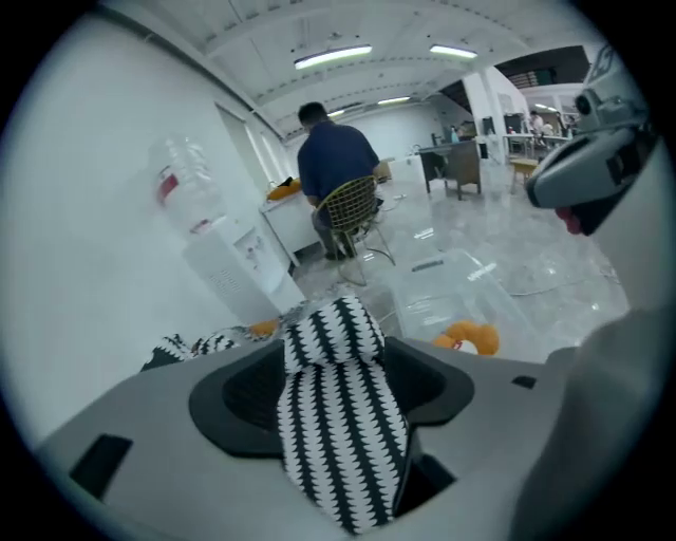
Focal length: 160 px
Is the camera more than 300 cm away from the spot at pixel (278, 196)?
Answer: Nope.
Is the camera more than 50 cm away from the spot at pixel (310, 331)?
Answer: Nope.
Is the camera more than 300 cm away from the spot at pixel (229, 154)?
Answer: Nope.
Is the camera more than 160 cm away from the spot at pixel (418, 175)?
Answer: Yep.
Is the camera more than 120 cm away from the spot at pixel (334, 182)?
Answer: Nope.
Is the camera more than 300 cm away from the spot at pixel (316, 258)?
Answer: Nope.
